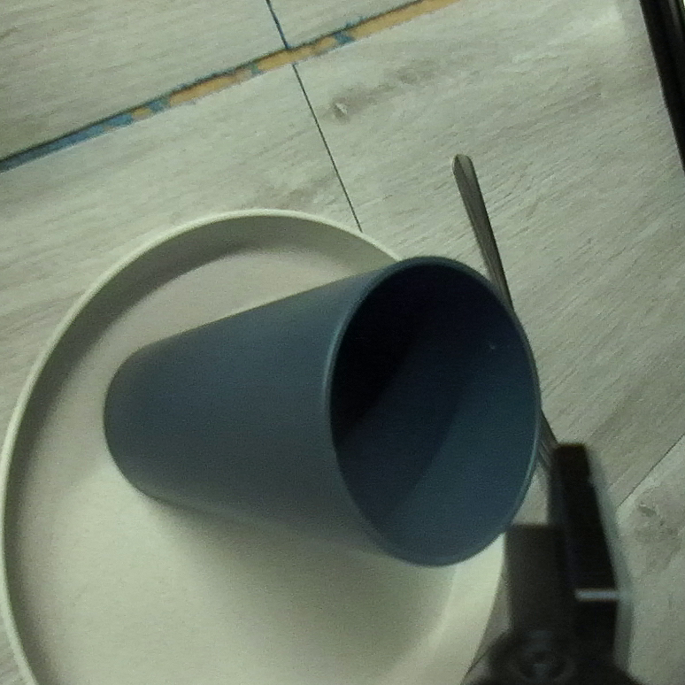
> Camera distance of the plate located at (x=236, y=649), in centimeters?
39.9 cm or so.
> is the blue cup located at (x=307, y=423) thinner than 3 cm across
no
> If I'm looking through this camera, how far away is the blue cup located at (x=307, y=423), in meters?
0.252 m.
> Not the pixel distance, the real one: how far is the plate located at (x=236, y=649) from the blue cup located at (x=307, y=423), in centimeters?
roughly 17.9 cm
